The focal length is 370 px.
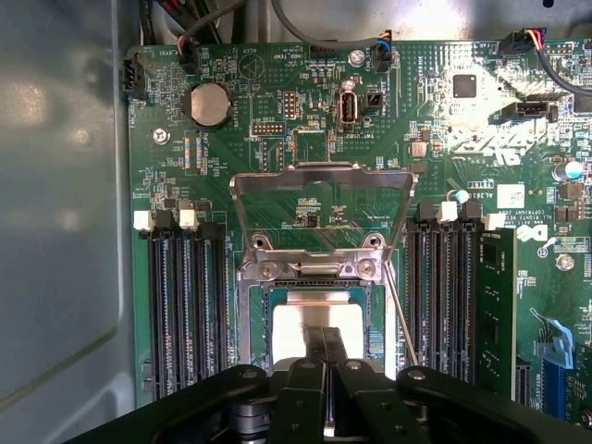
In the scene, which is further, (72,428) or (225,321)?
(225,321)

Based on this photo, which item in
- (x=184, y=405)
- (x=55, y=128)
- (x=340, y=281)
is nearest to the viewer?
(x=184, y=405)

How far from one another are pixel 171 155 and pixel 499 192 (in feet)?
0.529

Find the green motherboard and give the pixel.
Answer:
(277, 103)

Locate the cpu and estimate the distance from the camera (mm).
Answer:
(293,323), 172 mm

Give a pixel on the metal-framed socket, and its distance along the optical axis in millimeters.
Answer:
(249, 310), 177 millimeters

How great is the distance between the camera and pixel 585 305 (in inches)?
7.01

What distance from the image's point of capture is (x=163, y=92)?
177 mm

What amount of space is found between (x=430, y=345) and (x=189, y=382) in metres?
0.120

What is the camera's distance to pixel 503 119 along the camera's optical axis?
0.173 meters

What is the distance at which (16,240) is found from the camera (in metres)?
0.110

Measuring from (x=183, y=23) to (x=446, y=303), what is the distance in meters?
0.179

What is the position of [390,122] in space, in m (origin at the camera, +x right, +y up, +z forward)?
(0.046, 0.050, 0.176)

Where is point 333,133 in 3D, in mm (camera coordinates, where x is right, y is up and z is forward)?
(18, 45, 176)

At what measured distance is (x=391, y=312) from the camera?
0.579 feet

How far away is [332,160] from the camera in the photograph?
6.96 inches

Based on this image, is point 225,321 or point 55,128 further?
point 225,321

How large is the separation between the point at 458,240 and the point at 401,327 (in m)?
0.050

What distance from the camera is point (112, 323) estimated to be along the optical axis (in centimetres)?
16.6

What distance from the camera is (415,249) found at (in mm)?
175
